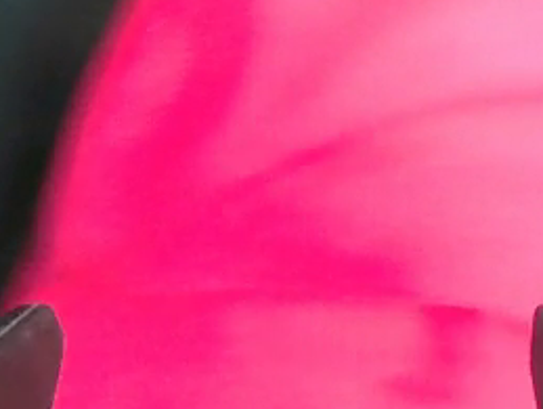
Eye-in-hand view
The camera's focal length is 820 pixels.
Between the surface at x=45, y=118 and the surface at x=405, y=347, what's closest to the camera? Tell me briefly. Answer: Should be the surface at x=45, y=118.
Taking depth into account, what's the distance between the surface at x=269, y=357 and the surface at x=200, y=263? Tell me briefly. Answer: Close to 3.3 cm.
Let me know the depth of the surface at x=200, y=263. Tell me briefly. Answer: Estimated at 22.0 cm.
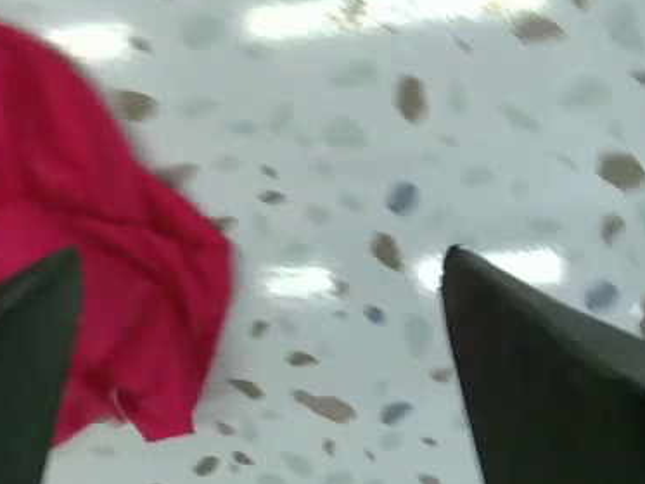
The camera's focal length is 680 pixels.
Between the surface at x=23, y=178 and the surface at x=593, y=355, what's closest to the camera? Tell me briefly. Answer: Should be the surface at x=593, y=355.
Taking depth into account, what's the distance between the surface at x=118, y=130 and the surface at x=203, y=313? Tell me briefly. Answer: Close to 9.4 cm.
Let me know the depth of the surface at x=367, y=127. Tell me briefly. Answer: Estimated at 30.9 cm.
